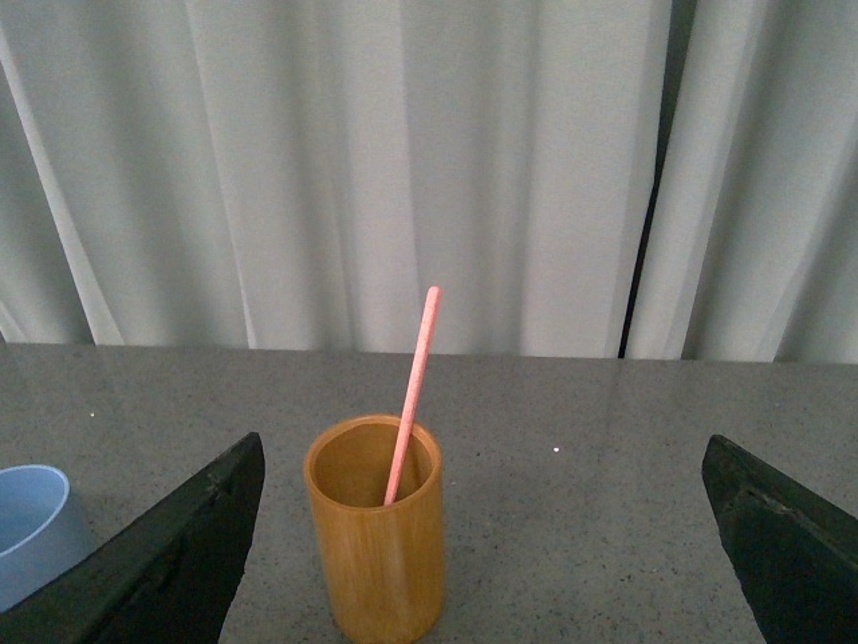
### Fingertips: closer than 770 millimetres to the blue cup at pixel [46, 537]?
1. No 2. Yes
2. Yes

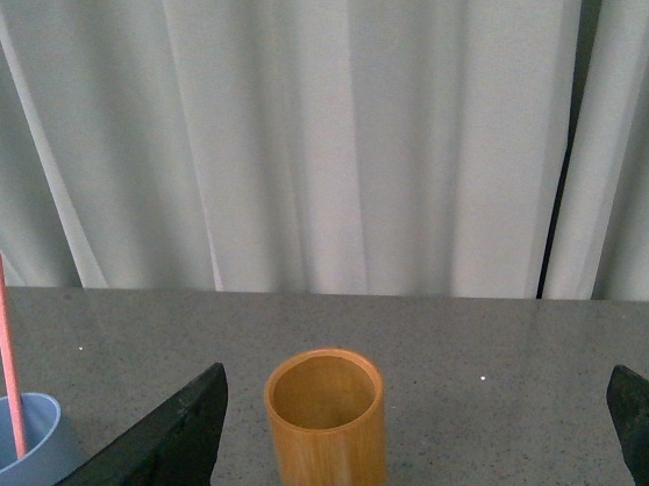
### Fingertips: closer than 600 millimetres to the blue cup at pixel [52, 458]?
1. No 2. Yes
2. Yes

